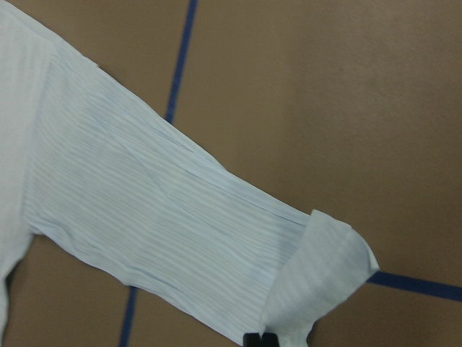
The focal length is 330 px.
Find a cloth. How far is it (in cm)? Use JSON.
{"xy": [120, 189], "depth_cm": 33.2}
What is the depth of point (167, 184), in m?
0.318
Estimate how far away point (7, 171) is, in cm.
38.0
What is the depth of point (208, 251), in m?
0.292
